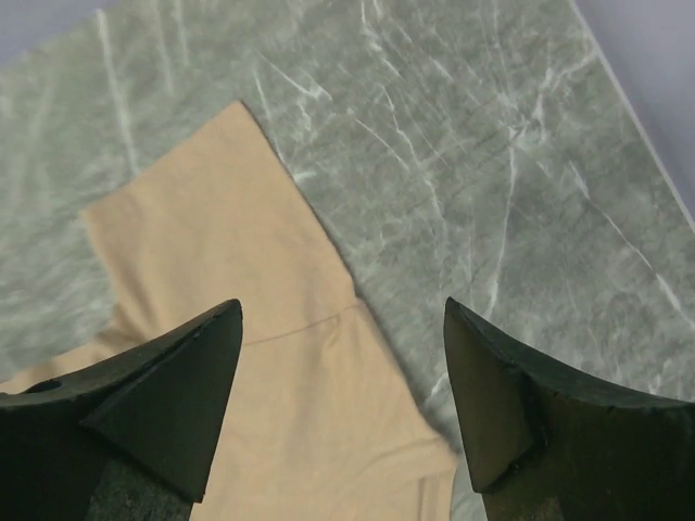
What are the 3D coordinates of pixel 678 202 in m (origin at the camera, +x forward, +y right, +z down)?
(0.324, 0.247, -0.043)

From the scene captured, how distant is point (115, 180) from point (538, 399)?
354 millimetres

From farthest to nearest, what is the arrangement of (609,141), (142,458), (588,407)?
(609,141)
(142,458)
(588,407)

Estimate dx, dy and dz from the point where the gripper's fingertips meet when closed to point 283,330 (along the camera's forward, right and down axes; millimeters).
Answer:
(183, -51, 38)

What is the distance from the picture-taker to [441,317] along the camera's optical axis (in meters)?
0.329

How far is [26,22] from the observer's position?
31.9 cm

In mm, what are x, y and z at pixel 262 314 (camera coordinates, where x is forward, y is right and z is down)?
(333, -73, 43)

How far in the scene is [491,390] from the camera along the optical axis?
95 millimetres

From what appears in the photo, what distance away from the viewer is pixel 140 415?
0.081m

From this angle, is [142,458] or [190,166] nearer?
[142,458]

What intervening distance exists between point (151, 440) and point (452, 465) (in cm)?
29.7

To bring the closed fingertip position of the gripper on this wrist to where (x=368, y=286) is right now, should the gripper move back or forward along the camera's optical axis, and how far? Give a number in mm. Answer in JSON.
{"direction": "forward", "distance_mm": 181}

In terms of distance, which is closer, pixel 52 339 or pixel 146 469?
pixel 146 469

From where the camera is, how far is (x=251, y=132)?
33.2cm

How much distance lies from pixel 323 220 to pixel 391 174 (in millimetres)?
64

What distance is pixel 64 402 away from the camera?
0.062 meters

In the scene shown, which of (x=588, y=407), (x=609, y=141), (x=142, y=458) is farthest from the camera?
(x=609, y=141)

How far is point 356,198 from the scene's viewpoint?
1.084 feet

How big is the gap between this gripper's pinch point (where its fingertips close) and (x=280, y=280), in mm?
191

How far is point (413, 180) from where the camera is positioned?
32.9 centimetres

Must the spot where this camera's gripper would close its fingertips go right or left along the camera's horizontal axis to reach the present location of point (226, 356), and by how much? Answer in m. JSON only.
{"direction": "left", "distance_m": 0.034}

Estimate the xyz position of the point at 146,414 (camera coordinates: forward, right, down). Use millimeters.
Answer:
(83, -41, 30)

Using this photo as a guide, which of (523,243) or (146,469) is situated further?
(523,243)

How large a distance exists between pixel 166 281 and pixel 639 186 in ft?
1.226

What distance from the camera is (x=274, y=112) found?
33.2 centimetres

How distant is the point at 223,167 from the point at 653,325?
0.354 metres

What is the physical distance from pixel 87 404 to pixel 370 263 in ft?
0.889
